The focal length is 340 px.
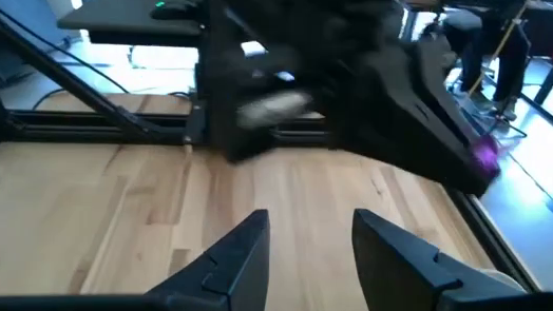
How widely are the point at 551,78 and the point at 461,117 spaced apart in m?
3.41

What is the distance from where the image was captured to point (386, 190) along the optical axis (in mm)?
535

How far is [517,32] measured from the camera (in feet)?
7.51

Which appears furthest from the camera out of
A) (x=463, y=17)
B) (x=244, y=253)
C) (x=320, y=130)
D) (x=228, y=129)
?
(x=320, y=130)

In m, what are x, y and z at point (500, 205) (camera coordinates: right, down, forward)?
(1.253, 0.277, 1.862)

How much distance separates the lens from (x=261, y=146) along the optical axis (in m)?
0.18

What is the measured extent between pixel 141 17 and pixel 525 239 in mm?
1938

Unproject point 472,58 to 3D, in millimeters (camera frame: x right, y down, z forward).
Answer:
(1443, -716, 2492)

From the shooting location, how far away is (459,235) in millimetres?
466

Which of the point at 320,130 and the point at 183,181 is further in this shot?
the point at 320,130

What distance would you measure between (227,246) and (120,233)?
0.41 m

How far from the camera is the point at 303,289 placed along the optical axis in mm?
386

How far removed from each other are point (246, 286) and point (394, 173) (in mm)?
545

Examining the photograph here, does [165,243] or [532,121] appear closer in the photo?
[165,243]

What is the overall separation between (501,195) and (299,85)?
2.20 meters

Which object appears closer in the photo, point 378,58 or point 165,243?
point 378,58

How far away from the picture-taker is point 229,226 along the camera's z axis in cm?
45.6

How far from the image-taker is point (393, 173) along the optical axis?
0.57 metres

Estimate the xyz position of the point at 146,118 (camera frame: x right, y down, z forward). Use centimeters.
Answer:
(-23.7, -6.7, 62.9)

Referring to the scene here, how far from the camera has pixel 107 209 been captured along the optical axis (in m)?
0.47

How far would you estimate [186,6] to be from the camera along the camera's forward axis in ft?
3.19

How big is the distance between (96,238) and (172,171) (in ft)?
0.49

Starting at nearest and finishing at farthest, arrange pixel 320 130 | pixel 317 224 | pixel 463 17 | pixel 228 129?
pixel 228 129 < pixel 463 17 < pixel 317 224 < pixel 320 130
